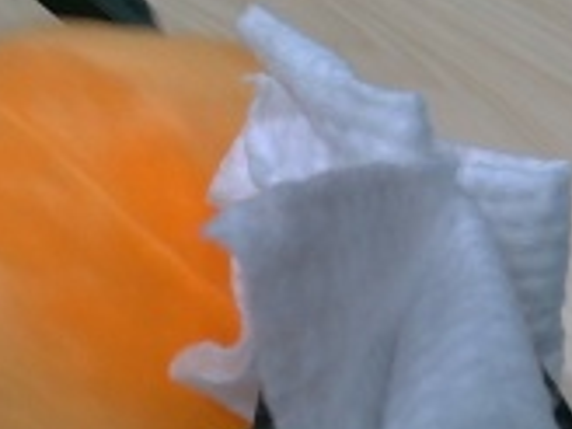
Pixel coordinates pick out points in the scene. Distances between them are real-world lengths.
**What's the spatial distance between the spot at (144, 109) and the spot at (211, 354)?**
Looks like 3.4 centimeters.

**Distance, the spot at (322, 130) to the spot at (5, 427)?**
Somewhere around 5.9 centimeters.

**Estimate the distance from the camera to the spot at (144, 109).**
Maybe 10.5 centimeters.

**Between the spot at (503, 141) and the spot at (172, 406), what's the distance?**
They're about 19.6 centimeters apart.

